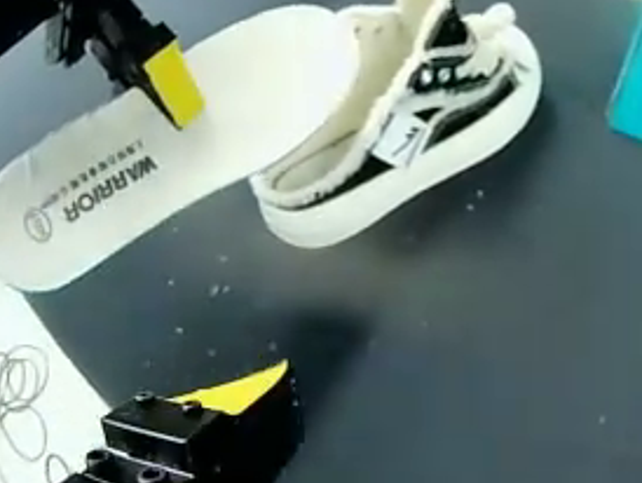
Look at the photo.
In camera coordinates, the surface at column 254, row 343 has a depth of 11.8 in.
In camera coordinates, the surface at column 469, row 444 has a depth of 9.7 in.
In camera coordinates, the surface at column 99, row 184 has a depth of 8.5 in.
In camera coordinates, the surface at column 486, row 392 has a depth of 10.3 in.
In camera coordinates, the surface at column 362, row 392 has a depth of 10.8 in.
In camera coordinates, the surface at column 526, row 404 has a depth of 10.0 in.
